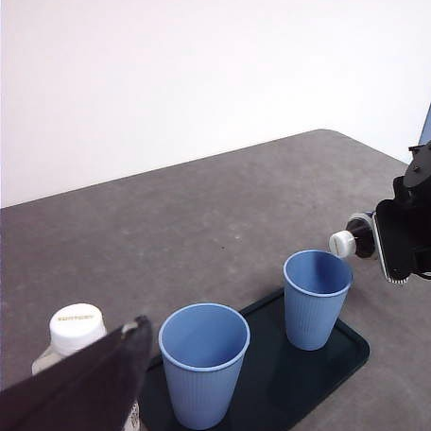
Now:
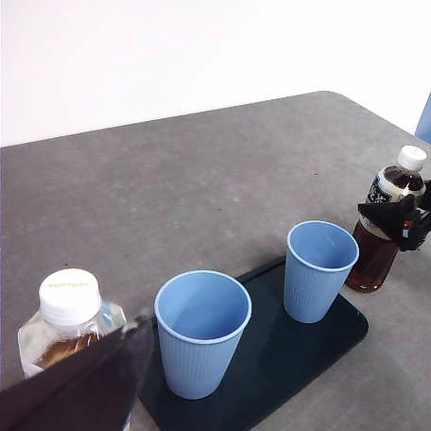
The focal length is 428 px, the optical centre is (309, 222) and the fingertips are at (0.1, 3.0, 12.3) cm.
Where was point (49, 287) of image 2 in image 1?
[58, 321]
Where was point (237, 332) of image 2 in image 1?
[238, 358]
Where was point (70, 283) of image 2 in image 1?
[76, 315]
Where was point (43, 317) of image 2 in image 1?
[54, 348]
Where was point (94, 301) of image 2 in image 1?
[99, 331]
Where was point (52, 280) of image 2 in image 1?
[61, 314]
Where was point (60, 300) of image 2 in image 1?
[68, 331]
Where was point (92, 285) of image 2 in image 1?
[96, 317]
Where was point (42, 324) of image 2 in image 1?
[53, 356]
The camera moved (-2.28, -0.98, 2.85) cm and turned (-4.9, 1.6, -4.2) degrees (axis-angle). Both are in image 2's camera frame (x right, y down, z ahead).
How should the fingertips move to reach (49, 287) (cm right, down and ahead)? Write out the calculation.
Match in image 1: (58, 321)
Lens distortion: small
Without the rotation = (58, 321) rotated by (4.9, -1.6, 4.2) degrees = (40, 265)
Shift in y = 265 - 287 = -22 px
Pixels from centre = 265 - 222 = 43 px
Depth = (focal length · move down - pixels from centre · move ahead) / shift = (428 · (-0.98) - 43 · 2.85) / (-22) = (-419.44 - 122.55) / (-22) = -541.99 / (-22) = 24.6 cm
Right of the camera = (x - centre x) · depth / focal length = (49 - 309) · 24.6 / 428 = -14.9 cm
Down from the camera = (y - centre y) · depth / focal length = (287 - 222) · 24.6 / 428 = 3.7 cm
Offset = (right, down, depth) - fingertips = (-14.9, 3.7, 24.6) - (0.1, 3.0, 12.3) = (-15.0, 0.7, 12.3) cm
Would the fingertips close on that exact spot? no
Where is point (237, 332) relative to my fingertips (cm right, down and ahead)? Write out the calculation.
Match in image 1: (238, 358)
Lens distortion: small
Without the rotation = (238, 358) rotated by (4.9, -1.6, 4.2) degrees = (219, 313)
Shift in y = 313 - 332 = -19 px
Pixels from centre = 313 - 222 = 91 px
Depth = (focal length · move down - pixels from centre · move ahead) / shift = (428 · (-0.98) - 91 · 2.85) / (-19) = (-419.44 - 259.35) / (-19) = -678.79 / (-19) = 35.7 cm
Right of the camera = (x - centre x) · depth / focal length = (237 - 309) · 35.7 / 428 = -6.0 cm
Down from the camera = (y - centre y) · depth / focal length = (332 - 222) · 35.7 / 428 = 9.2 cm
Offset = (right, down, depth) - fingertips = (-6.0, 9.2, 35.7) - (0.1, 3.0, 12.3) = (-6.1, 6.2, 23.4) cm
Would the fingertips close on that exact spot? no
